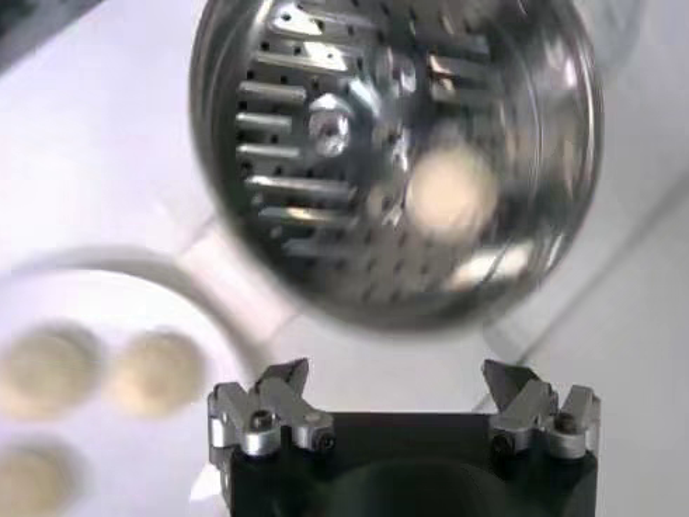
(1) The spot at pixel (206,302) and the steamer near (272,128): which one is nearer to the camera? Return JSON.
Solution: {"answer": "steamer near (272,128)"}
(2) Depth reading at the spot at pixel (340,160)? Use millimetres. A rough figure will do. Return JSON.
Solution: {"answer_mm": 392}
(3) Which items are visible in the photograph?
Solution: A perforated metal steamer, a white plate, round pale buns and a gripper
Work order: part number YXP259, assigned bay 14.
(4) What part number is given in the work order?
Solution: YXP259
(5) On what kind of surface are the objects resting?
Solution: The objects are resting on a pale, whitish surface.
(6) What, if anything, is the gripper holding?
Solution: The gripper is not holding anything; its jaws are open and empty.
